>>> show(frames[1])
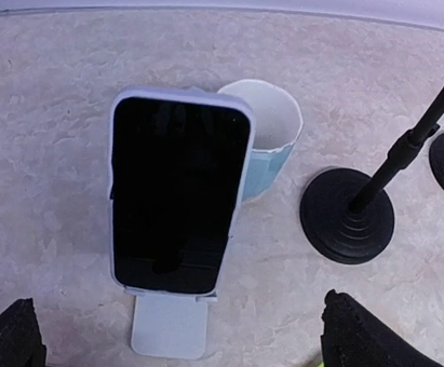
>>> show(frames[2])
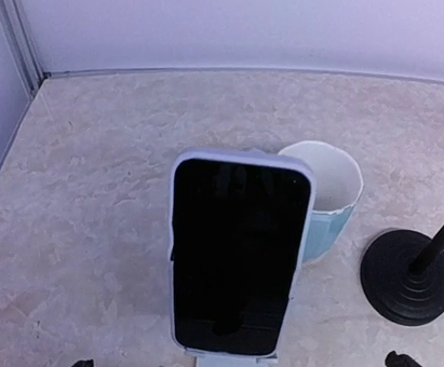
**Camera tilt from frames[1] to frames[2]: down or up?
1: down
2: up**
2

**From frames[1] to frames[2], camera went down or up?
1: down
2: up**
2

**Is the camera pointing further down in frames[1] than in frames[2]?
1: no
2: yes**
2

